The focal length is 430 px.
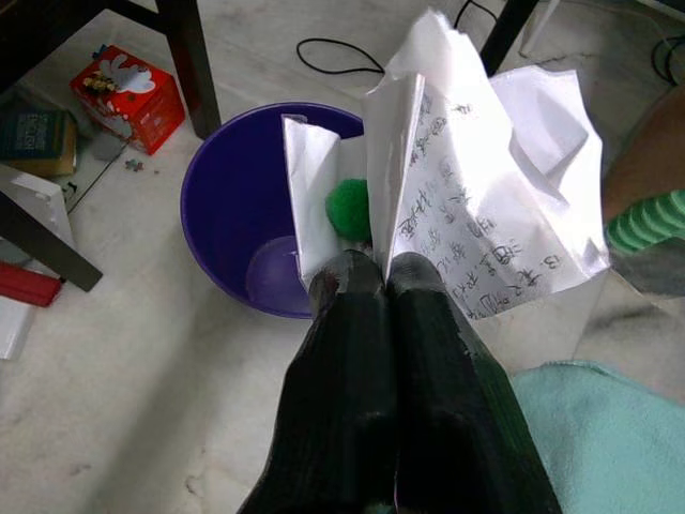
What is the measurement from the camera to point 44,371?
0.695m

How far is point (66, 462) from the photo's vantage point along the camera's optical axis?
65.6cm

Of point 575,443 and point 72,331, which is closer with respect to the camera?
point 575,443

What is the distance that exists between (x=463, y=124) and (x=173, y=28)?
2.162ft

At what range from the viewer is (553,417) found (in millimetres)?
361

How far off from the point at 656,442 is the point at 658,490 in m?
0.033

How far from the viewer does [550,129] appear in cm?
12.5

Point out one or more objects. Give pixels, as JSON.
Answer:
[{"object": "bin", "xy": [213, 209]}]

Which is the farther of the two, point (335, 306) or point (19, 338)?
point (19, 338)

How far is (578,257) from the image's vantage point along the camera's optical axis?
0.110 metres

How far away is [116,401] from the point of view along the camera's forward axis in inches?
27.26

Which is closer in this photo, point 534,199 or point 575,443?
point 534,199

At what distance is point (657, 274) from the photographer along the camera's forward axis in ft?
2.992

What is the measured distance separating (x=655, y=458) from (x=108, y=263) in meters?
0.788

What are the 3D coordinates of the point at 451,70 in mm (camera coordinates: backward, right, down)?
(-108, 27, -45)

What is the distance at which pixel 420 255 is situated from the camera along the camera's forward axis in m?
0.111

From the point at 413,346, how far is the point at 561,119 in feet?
0.309

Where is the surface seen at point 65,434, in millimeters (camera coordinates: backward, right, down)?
(-668, -415, 275)
